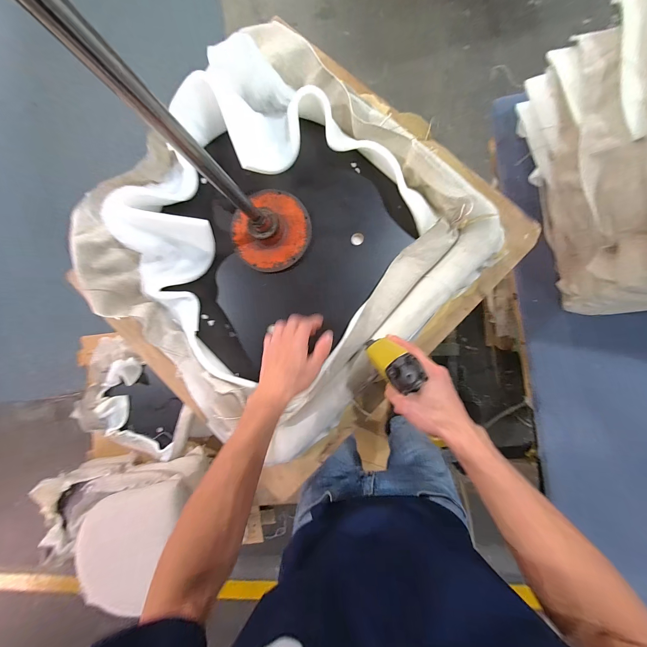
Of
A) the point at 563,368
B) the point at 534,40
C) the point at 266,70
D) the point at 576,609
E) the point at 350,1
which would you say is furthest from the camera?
the point at 350,1

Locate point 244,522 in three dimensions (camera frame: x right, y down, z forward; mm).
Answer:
(-95, 241, 339)

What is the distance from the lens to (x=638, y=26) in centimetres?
45.2

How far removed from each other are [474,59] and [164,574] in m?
2.296

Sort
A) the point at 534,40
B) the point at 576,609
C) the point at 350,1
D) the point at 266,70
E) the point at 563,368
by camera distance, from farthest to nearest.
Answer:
the point at 350,1 > the point at 534,40 > the point at 563,368 > the point at 266,70 > the point at 576,609

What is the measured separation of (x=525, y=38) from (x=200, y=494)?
228.8 centimetres

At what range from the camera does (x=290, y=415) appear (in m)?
0.452

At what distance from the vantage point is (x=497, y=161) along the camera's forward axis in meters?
0.807

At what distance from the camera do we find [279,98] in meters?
0.467

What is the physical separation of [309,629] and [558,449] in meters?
0.896

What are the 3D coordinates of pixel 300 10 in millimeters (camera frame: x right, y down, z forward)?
(-133, -1828, 1641)

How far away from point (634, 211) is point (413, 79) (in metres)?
1.691

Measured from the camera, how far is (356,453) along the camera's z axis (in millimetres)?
790

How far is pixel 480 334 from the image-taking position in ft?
4.806

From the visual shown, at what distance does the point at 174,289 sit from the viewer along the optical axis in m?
0.478

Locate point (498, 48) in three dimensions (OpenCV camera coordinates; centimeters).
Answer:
(92.2, -144.8, 147.8)

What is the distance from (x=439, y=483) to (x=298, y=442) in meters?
0.307

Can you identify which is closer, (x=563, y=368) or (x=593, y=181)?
(x=593, y=181)

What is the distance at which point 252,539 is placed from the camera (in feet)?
4.817

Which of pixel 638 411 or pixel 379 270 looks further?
pixel 638 411

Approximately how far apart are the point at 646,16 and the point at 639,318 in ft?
2.117

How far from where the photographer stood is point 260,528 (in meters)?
1.486
